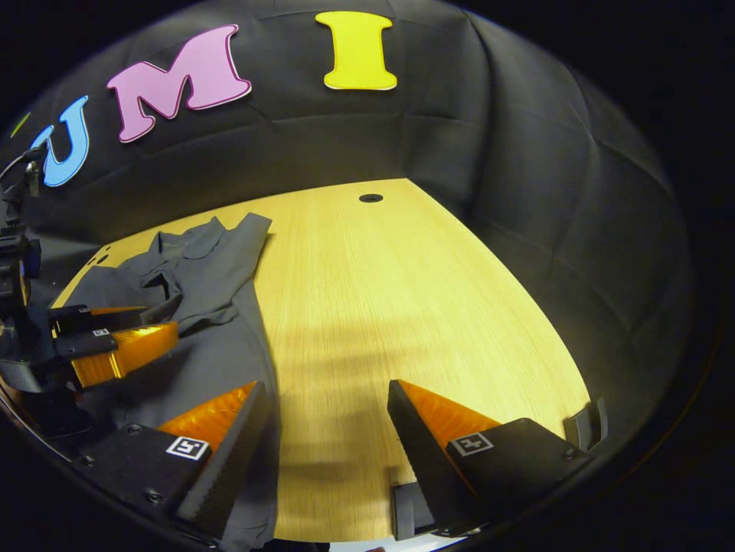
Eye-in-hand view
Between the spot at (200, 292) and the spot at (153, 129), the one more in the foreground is the spot at (200, 292).
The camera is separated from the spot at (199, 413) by 7.9 cm.
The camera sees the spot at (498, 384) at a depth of 19.2 cm.
